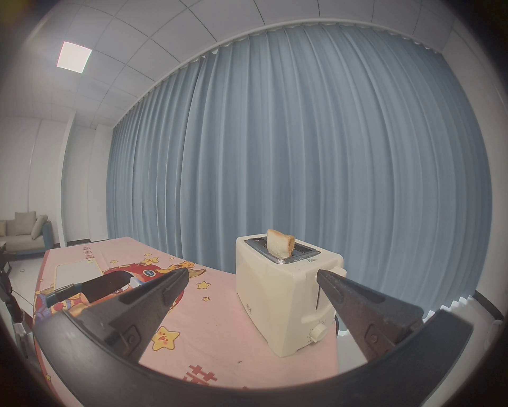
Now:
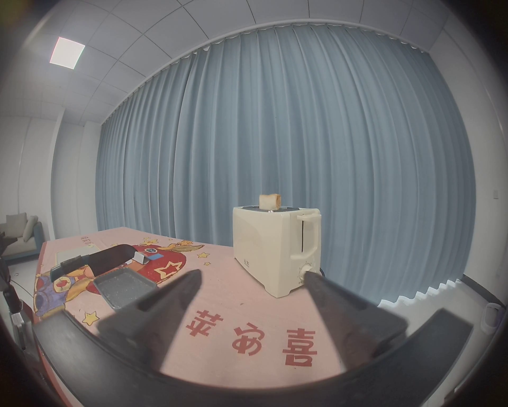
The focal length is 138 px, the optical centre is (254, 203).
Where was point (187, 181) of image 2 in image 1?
[194, 190]
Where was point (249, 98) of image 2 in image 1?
[260, 102]
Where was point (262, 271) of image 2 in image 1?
[266, 327]
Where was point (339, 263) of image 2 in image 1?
hidden
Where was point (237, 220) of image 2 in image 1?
[240, 258]
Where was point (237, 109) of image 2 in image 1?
[247, 114]
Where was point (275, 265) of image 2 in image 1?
[282, 329]
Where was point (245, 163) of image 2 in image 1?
[254, 173]
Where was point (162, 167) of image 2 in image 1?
[170, 174]
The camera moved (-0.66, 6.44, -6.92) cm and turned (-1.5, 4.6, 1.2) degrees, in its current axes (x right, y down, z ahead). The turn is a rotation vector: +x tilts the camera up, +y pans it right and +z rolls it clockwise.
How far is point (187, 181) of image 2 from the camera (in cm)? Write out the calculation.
Same point in image 1: (194, 190)
Lens distortion: small
With the camera's turn undone = (194, 190) rotated by (1.5, -4.6, -1.2) degrees = (180, 187)
Shift in x = 180 − 187 = -7 px, too small to triangulate
Depth ≈ 115.3 cm
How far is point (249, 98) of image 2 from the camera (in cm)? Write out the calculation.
Same point in image 1: (260, 102)
Lens distortion: too large to triangulate
Depth ≈ 95.5 cm
